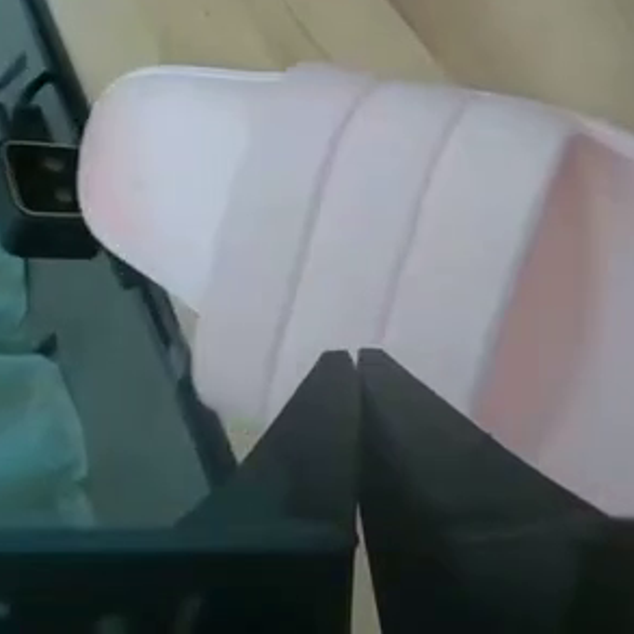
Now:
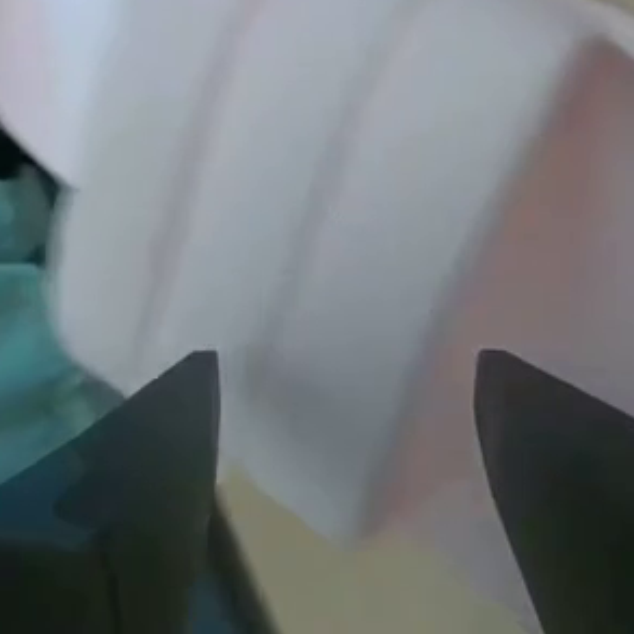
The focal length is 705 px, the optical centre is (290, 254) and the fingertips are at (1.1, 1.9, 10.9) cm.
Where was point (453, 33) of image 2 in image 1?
[484, 144]
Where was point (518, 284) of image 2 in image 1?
[535, 318]
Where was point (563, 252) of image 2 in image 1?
[568, 293]
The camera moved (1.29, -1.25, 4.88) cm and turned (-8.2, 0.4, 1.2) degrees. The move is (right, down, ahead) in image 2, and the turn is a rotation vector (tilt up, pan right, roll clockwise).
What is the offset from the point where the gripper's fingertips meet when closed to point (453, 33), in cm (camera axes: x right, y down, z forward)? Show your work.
Same point in image 1: (484, 144)
Lens distortion: too large to triangulate
Depth ≈ 10.3 cm
Right of the camera = (x - centre x) · depth / focal length = (453 - 290) · 10.3 / 705 = 2.4 cm
Down from the camera = (y - centre y) · depth / focal length = (33 - 254) · 10.3 / 705 = -3.2 cm
Offset = (right, down, depth) - fingertips = (2.4, -3.2, 10.3) - (1.1, 1.9, 10.9) = (1.3, -5.1, -0.6) cm
Would closing now pinch that exact spot? no
